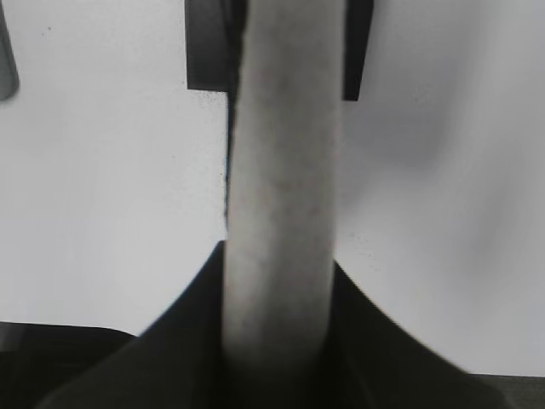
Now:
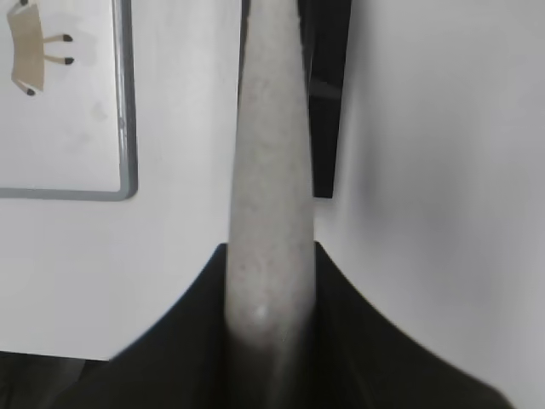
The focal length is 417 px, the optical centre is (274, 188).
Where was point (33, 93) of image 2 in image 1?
out of view
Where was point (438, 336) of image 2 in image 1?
[497, 294]
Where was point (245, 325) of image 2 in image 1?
moved
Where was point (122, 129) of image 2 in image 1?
out of view
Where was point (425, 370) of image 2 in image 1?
on the gripper
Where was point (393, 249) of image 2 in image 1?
[460, 182]
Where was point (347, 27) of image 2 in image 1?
out of view
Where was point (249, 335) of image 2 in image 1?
moved
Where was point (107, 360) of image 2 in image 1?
[33, 321]
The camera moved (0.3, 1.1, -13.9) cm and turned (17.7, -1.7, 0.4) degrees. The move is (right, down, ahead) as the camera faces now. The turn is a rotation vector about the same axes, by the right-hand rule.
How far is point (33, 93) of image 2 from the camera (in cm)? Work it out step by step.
Same point in image 1: out of view, so can't triangulate
Depth ≈ 31.0 cm
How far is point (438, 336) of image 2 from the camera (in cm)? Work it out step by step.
Same point in image 1: (497, 294)
Lens distortion: small
Corrected for the turn = (497, 294) rotated by (-17.7, 1.7, -0.4) degrees = (548, 450)
Shift in y = 450 − 336 = 114 px
Pixels from centre = 450 − 188 = 262 px
Depth = (focal length × move down − pixels from centre × move ahead) / shift = (417 × 1.1 − 262 × (-13.9)) / 114 = (458.7 − (-3641.8)) / 114 = 4100.5 / 114 = 36.0 cm
